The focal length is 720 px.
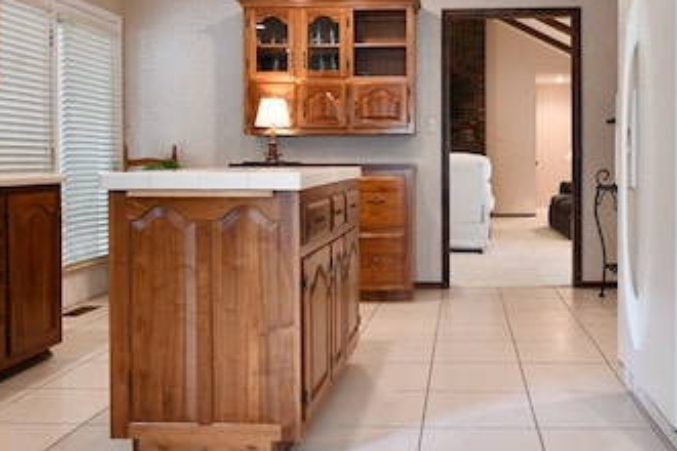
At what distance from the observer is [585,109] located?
497cm

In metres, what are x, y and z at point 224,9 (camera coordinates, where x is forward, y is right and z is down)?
(5.42, -0.84, -1.63)

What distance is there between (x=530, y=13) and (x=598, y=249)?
5.95ft

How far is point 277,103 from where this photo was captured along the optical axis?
16.3 ft

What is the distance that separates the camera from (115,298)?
237 cm

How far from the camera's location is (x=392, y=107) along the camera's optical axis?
4.96 meters

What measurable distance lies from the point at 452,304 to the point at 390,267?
1.61ft

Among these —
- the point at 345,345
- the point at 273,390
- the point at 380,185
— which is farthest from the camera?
the point at 380,185

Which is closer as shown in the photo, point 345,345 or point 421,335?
point 345,345

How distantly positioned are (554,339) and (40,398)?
244 centimetres

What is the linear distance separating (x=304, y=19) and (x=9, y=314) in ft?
8.96

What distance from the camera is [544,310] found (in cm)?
451

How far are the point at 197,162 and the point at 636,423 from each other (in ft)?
12.8

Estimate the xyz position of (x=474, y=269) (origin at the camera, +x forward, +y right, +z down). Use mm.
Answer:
(6234, 1208, 386)

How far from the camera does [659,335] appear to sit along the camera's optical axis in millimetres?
2312

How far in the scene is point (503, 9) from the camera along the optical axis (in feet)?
16.4

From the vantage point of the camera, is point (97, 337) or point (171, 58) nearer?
point (97, 337)

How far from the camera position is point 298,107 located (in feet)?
16.7

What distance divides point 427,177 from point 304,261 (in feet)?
9.69

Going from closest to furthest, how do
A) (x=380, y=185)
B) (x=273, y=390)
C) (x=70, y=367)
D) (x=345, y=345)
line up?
(x=273, y=390) → (x=345, y=345) → (x=70, y=367) → (x=380, y=185)

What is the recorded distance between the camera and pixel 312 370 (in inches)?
98.1

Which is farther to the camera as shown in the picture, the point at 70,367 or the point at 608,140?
the point at 608,140

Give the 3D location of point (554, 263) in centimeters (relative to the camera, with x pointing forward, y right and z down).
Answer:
(641, 199, 35)
